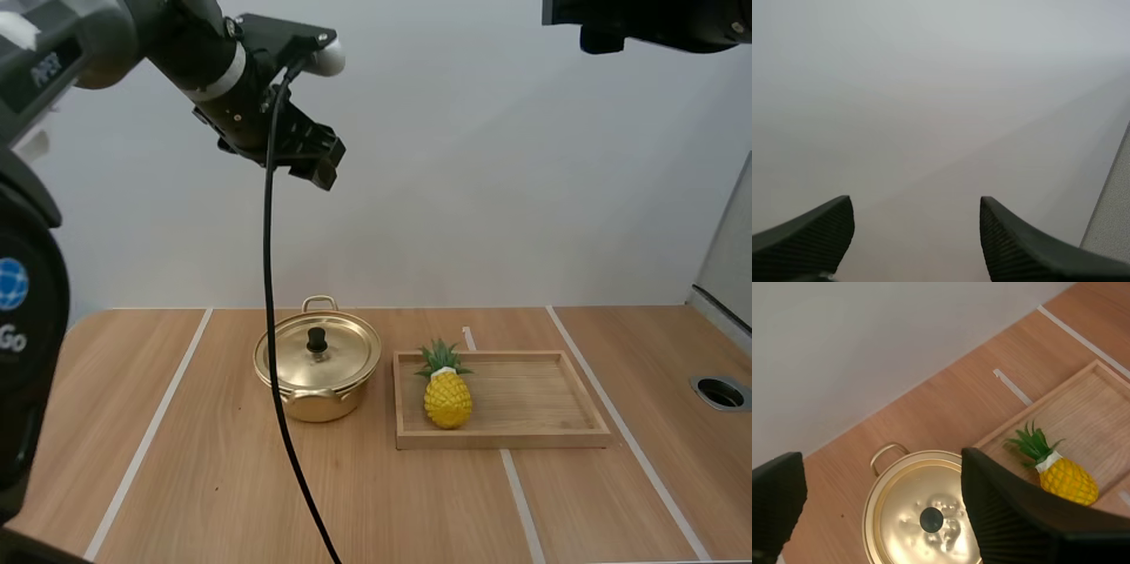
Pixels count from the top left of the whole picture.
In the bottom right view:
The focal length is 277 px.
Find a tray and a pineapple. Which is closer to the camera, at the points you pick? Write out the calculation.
Tray: pixel (1101, 411), depth ≈ 42.6 cm
Pineapple: pixel (1059, 476), depth ≈ 34.1 cm
Comparison: 34.1 < 42.6
Closer: pineapple
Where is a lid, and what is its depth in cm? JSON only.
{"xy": [928, 519], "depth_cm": 29.8}
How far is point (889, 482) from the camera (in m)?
0.35
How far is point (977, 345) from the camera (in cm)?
50.9
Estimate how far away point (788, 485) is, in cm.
10.5
